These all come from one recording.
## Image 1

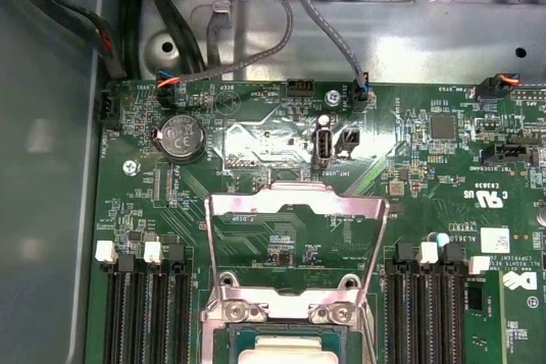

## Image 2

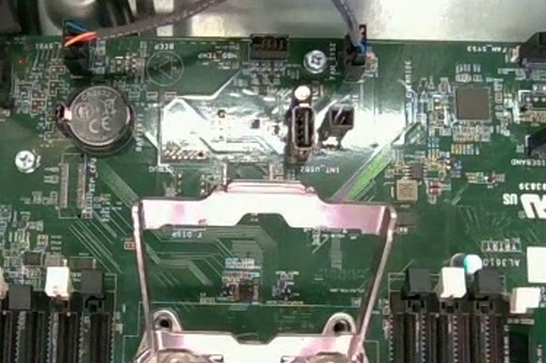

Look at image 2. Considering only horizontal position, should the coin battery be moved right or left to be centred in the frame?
right

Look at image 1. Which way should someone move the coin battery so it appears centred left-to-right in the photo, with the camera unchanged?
right

